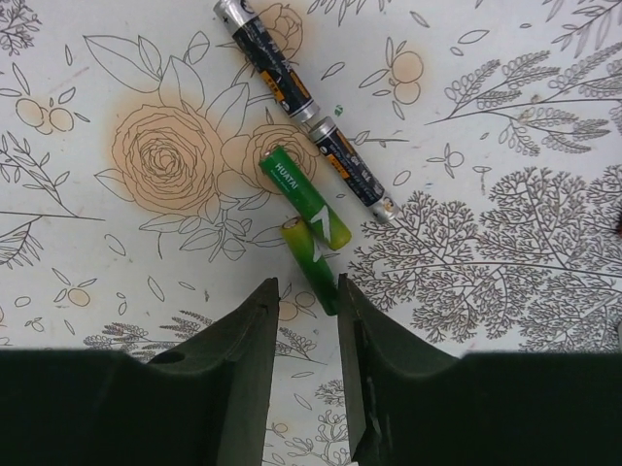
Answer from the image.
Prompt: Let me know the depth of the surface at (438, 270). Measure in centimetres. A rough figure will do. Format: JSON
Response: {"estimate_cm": 16}

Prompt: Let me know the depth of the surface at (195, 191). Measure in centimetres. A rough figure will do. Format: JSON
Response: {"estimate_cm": 14}

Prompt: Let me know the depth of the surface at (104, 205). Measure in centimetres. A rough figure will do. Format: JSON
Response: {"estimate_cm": 15}

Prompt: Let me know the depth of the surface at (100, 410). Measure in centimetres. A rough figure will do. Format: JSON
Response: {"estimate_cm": 3}

